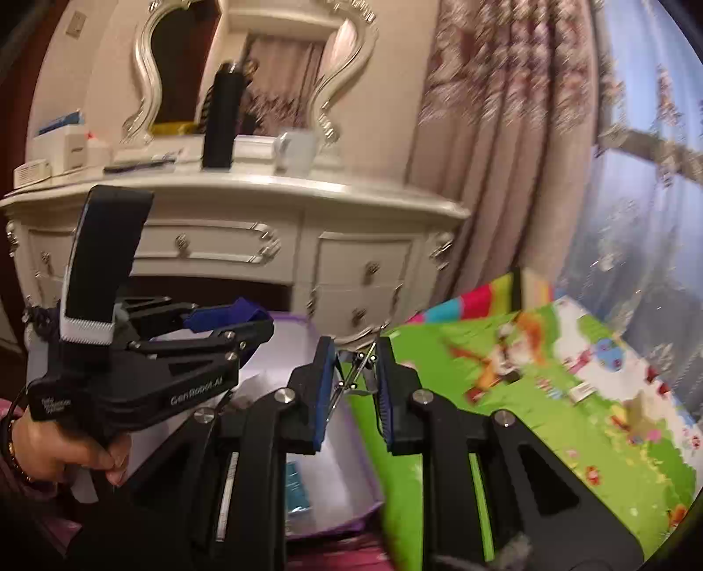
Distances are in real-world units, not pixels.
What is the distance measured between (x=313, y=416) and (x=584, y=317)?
28.62 inches

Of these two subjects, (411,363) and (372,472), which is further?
(411,363)

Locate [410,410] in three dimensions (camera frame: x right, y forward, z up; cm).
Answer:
(1.7, 7.3, -4.0)

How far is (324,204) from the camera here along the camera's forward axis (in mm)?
445

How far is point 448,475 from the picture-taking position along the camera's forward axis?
0.045m

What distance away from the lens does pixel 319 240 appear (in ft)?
1.588

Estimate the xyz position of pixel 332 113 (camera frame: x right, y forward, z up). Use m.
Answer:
(-0.072, 0.787, 0.543)

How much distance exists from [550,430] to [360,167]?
91.7 cm

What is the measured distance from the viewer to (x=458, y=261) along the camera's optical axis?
60.9cm

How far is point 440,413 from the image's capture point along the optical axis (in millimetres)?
66

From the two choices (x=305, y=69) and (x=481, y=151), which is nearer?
(x=481, y=151)

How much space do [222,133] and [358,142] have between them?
1.833ft

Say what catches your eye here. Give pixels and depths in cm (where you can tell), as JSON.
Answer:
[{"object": "wire binder clip", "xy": [353, 372]}, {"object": "green play mat", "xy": [548, 417], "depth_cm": 28.3}]

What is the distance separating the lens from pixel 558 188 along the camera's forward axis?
1.306 ft

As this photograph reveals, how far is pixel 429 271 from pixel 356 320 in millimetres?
204

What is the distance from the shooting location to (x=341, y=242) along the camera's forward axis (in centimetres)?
49.7

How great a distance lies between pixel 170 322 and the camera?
16.5 cm
